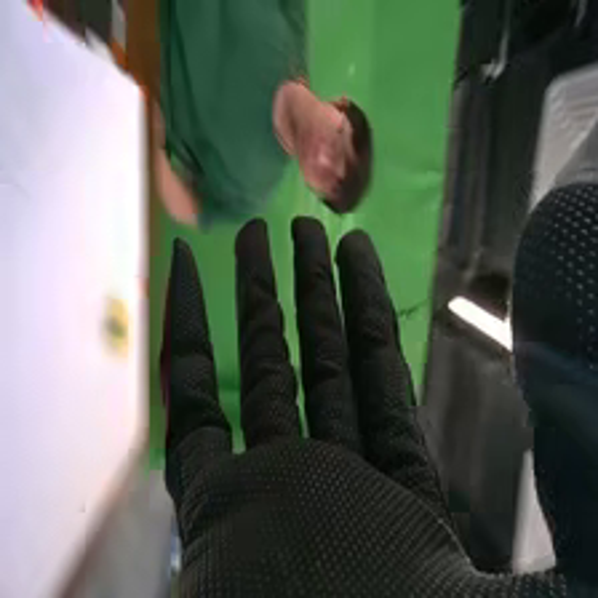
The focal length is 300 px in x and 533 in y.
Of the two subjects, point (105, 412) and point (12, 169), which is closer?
point (12, 169)

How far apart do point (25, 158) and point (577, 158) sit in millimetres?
2270

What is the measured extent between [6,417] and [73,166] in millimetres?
131

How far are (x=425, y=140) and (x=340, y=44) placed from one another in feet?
1.467

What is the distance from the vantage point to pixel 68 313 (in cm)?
27.8

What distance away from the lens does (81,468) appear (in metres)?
0.308

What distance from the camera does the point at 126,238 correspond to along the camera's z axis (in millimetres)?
383

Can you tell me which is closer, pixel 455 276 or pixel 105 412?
pixel 105 412

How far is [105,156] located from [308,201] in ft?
3.281

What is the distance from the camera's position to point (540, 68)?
188.0 cm

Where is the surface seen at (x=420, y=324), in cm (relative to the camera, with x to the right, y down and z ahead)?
(56.5, 7.4, 143.6)

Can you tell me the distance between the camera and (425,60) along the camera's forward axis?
132.1 centimetres

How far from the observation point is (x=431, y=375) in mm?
2643

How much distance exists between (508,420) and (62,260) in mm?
2388

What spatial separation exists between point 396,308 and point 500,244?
116.5 cm

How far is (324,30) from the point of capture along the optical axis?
1266 mm

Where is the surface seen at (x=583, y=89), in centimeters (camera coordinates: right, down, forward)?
(153.7, -63.8, 163.8)

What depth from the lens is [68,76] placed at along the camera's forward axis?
10.43 inches

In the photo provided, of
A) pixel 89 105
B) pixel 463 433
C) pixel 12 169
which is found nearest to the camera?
pixel 12 169

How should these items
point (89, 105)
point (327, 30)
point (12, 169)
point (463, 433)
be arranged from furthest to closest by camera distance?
point (463, 433)
point (327, 30)
point (89, 105)
point (12, 169)

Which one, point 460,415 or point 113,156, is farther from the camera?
point 460,415

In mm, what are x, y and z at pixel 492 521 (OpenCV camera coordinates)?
(1337, 888, 2096)

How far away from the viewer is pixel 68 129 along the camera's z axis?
26.8 cm
